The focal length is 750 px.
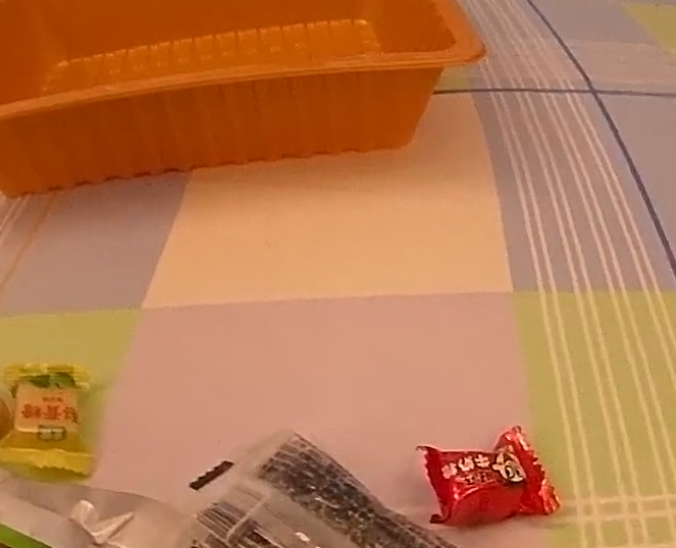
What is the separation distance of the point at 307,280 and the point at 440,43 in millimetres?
142

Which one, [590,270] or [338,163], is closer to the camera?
[590,270]

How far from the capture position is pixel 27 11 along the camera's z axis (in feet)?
1.53

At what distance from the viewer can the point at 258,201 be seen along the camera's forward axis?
1.160ft

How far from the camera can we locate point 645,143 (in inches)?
15.06

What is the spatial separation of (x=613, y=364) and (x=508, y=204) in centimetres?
10.3

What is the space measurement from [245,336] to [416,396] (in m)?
0.07

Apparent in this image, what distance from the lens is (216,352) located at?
0.28 metres

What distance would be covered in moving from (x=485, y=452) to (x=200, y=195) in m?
0.20

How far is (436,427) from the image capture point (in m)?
0.25

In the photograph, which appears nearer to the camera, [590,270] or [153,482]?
[153,482]

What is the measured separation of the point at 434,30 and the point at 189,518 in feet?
0.87

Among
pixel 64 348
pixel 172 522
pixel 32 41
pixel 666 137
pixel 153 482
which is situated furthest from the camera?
pixel 32 41

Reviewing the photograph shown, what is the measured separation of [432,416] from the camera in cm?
24.9

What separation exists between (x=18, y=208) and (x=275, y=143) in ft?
0.44

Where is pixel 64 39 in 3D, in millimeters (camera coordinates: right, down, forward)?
(-182, -166, 484)

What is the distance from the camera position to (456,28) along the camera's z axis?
0.35 meters

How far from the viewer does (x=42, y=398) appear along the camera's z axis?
245mm

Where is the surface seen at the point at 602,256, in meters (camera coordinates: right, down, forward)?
(0.111, -0.010, 0.310)

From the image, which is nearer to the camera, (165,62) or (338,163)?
(338,163)

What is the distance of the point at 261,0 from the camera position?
48.6 cm

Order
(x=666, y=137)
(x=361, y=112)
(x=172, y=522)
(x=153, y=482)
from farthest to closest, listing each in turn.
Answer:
(x=666, y=137), (x=361, y=112), (x=153, y=482), (x=172, y=522)

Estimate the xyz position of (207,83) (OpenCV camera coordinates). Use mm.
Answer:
(-54, -83, 318)
